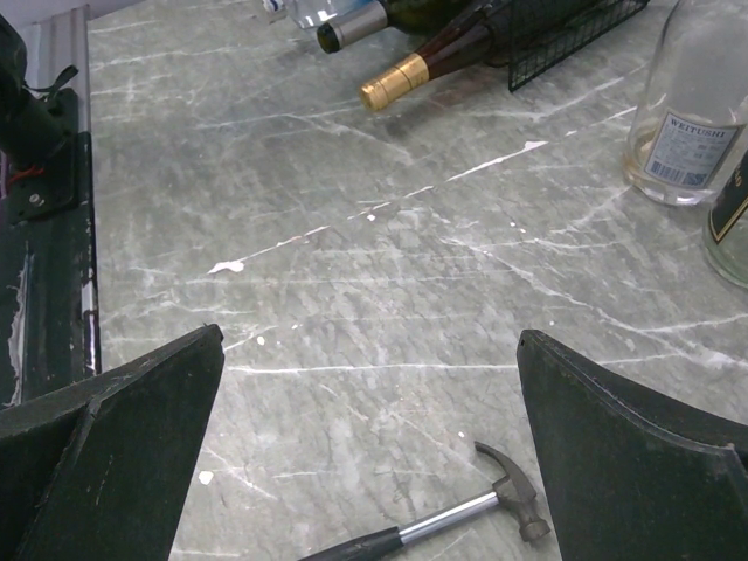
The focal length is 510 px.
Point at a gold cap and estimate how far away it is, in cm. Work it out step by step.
Position in the image: (407, 75)
Edges: (364, 102), (424, 64)
Size in pixels = sqrt((424 - 364)**2 + (102 - 64)**2) = 71 px
Actual size ~ 6.6 cm
Depth = focal length * actual size / size in pixels = 510 * 6.6 / 71 = 47.4 cm
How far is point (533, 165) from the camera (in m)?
0.45
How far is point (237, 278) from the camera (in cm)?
43.9
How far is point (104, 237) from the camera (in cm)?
48.9
